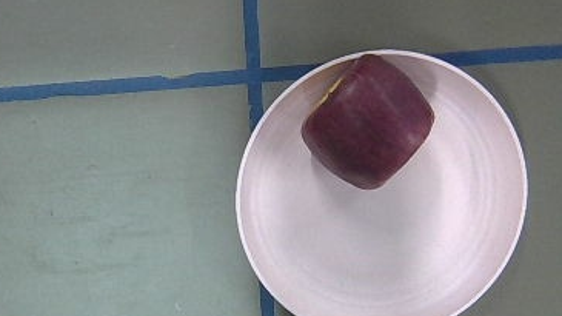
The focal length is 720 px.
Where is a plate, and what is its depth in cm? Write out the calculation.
Pixel: (374, 264)
Edges: (236, 194), (525, 194)
Size in the image = 525 - 236 = 289 px
Physical size ≈ 19.4 cm
Depth = focal length × physical size / size in the image = 720 × 19.4 / 289 = 48.3 cm
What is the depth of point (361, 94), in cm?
42.3
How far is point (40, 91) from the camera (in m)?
0.493
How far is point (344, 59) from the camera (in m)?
0.461
